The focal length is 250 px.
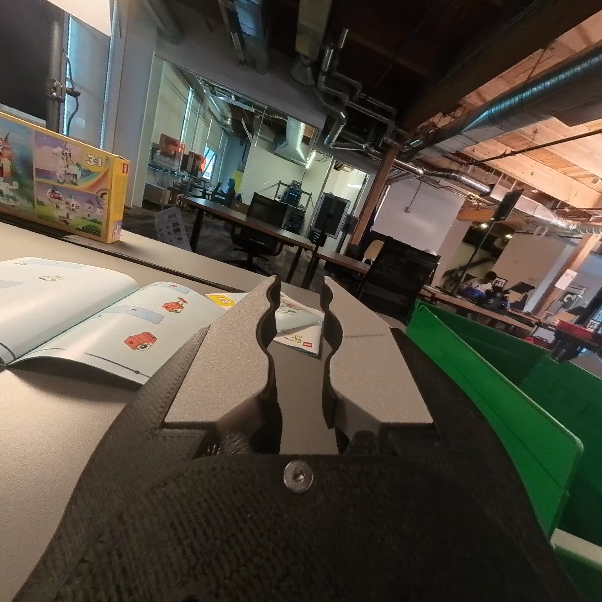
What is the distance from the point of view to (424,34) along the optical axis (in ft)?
10.093

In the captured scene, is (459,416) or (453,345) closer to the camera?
(459,416)

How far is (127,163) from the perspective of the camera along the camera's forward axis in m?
0.430

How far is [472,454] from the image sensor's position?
0.187 feet

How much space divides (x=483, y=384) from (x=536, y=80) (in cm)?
356.7

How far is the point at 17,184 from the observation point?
0.387 metres

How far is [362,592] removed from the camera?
3.7cm

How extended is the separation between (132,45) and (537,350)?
5957mm

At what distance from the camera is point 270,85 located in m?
4.151

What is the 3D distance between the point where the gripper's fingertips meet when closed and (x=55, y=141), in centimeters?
48.3

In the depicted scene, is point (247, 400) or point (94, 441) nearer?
point (247, 400)

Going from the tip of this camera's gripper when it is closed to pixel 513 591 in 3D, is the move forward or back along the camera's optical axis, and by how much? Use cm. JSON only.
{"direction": "back", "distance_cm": 11.6}

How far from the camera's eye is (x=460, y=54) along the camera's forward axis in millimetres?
3013

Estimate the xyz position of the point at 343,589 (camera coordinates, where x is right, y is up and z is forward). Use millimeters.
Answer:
(6, -43, 38)

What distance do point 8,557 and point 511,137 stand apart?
18.672 feet

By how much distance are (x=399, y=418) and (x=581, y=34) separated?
3969 millimetres

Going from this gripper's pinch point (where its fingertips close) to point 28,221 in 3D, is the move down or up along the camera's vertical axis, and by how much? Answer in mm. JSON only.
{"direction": "up", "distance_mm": 113}

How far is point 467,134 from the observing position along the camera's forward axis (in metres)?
3.295

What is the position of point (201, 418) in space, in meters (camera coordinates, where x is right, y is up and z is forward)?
(-0.026, -0.030, 0.065)

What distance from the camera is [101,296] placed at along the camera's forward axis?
0.869ft

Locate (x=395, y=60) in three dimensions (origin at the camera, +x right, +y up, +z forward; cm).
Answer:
(117.9, 299.8, 315.0)

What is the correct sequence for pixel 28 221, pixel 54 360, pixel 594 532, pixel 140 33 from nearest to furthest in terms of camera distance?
pixel 54 360 → pixel 594 532 → pixel 28 221 → pixel 140 33

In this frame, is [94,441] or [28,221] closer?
[94,441]

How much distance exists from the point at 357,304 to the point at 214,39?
575.1 cm

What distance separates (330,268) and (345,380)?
7.914 ft

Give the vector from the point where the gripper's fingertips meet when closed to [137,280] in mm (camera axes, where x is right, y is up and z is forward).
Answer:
(-227, 15, 198)

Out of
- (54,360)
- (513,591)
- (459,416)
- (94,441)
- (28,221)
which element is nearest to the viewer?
(513,591)
